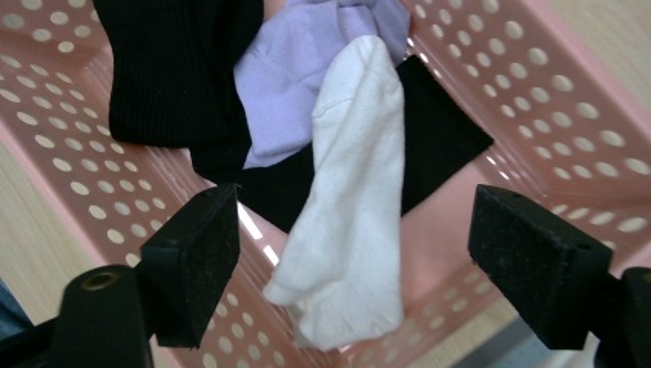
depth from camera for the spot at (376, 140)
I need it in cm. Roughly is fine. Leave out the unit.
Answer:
18
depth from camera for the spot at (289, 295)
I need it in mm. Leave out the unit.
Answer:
192
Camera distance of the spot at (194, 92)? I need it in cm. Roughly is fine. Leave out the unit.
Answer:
20
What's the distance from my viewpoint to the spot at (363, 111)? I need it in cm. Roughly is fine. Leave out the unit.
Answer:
18
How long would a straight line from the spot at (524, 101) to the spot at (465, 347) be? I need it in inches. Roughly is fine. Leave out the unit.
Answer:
5
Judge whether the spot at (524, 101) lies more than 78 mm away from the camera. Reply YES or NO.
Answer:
YES.
